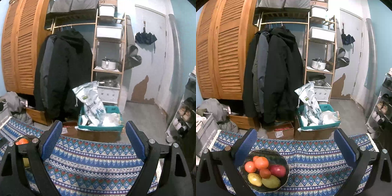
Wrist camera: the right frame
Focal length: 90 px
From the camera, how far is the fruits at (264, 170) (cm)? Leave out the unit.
25.7
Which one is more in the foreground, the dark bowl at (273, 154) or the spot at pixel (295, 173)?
spot at pixel (295, 173)
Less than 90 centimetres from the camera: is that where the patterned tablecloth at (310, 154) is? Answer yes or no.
yes
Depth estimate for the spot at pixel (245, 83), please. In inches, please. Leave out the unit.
24.9
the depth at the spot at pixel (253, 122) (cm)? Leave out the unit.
87.8
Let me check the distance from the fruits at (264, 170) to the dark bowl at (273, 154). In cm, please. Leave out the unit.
14.8
